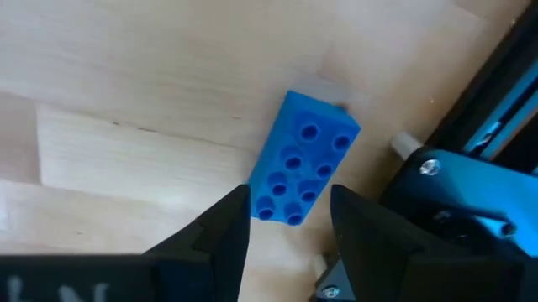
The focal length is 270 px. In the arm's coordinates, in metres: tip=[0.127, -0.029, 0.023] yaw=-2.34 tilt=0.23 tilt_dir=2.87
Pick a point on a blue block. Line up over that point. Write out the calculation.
Blue block: at (303, 171)
Where the gripper would land: (290, 170)
Error right in the image ≈ 0.007 m
Error up in the image ≈ -0.003 m
Image right, in the arm's axes = (cos(yaw), sin(yaw)) = (cos(-2.34), sin(-2.34)) = (-0.696, -0.718)
Image up, in the arm's axes = (-sin(yaw), cos(yaw)) = (0.718, -0.696)
Move = error right × image right + error up × image up = 0.007 × (-0.696, -0.718) + (-0.003) × (0.718, -0.696) = (-0.007, -0.003) m
New position = tip + move = (0.127, -0.029) + (-0.007, -0.003) = (0.120, -0.032) m
Length of the move = √((-0.007)² + (-0.003)²) = 0.008 m
Already lined up (within 0.02 m)? 0.008 < 0.02, so yes
